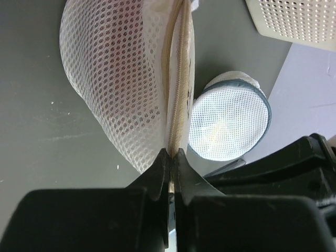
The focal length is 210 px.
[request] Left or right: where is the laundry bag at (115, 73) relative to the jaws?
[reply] Going by the photo, left.
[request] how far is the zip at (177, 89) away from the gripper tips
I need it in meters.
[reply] Approximately 0.047 meters.
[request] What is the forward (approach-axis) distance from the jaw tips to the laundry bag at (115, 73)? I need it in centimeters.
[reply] Roughly 5.9 centimeters ahead of the tips.
